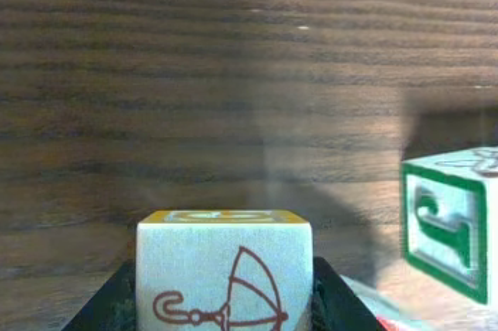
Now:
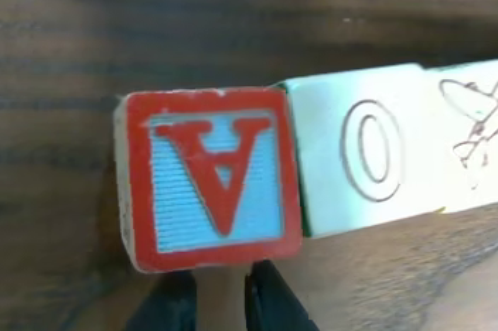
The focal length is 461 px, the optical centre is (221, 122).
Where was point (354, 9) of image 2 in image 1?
[485, 75]
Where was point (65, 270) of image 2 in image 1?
hidden
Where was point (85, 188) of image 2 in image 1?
hidden
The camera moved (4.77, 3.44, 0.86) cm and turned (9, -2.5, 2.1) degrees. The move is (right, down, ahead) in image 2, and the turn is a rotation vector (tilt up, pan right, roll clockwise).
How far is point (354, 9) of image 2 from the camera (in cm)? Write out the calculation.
Same point in image 1: (485, 75)
Lens distortion: small
Without the rotation = (485, 75) rotated by (-9, 2.5, -2.1) degrees = (510, 137)
Disparity in x = 510 - 354 = 156 px
Pixels from centre = 510 - 221 = 289 px
Depth = (focal length * move right - pixels from centre * move ahead) / disparity = (461 * 4.77 - 289 * 0.86) / 156 = (2198.97 - 248.54) / 156 = 1950.43 / 156 = 12.5 cm
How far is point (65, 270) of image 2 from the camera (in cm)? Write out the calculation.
Same point in image 1: hidden, so can't triangulate
Estimated depth: about 9.8 cm
